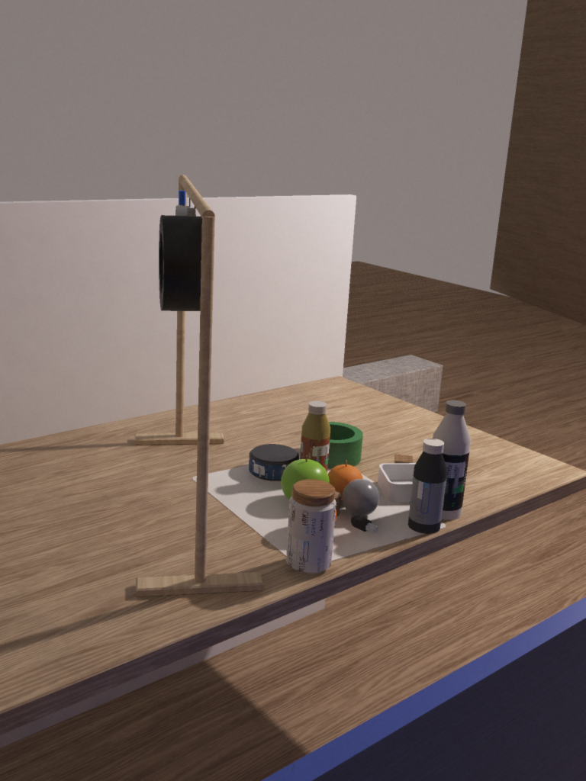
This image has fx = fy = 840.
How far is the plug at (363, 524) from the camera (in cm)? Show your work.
Physical size: about 4.4 cm
Opposite edges: (351, 518), (377, 531)
Apparent size = sqrt((377 - 351)^2 + (531 - 518)^2) = 29 px
Distance = focal length * physical size / apparent size = 840 * 4.4 / 29 = 127.4 cm
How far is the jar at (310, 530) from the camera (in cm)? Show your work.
Physical size: about 12.4 cm
Opposite edges: (307, 573), (314, 479)
Apparent size = sqrt((314 - 307)^2 + (573 - 479)^2) = 94 px
Distance = focal length * physical size / apparent size = 840 * 12.4 / 94 = 110.8 cm
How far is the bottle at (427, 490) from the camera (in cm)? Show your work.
Physical size: about 14.2 cm
Opposite edges: (423, 532), (434, 438)
Apparent size = sqrt((434 - 423)^2 + (532 - 438)^2) = 95 px
Distance = focal length * physical size / apparent size = 840 * 14.2 / 95 = 125.6 cm
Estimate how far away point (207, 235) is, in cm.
92.1
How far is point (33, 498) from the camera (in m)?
1.283
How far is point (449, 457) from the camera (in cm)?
125.7
